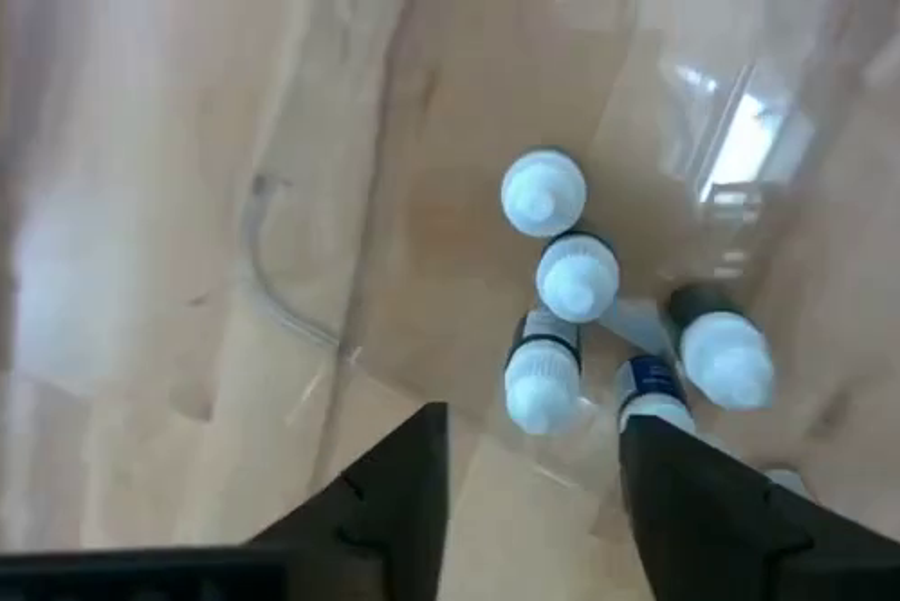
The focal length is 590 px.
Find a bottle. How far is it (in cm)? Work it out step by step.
Location: (541, 372)
Endpoints: (505, 370), (579, 370)
Size in pixels = 579 - 505 = 74 px
True size ~ 1.7 cm
Depth = focal length * true size / size in pixels = 590 * 1.7 / 74 = 13.6 cm
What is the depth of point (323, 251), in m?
0.17
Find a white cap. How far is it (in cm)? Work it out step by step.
Location: (545, 186)
Endpoints: (543, 150), (543, 237)
Size in pixels = 237 - 150 = 87 px
True size ~ 1.8 cm
Depth = focal length * true size / size in pixels = 590 * 1.8 / 87 = 12.2 cm
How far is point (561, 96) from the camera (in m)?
0.15
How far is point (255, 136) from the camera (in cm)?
16.0
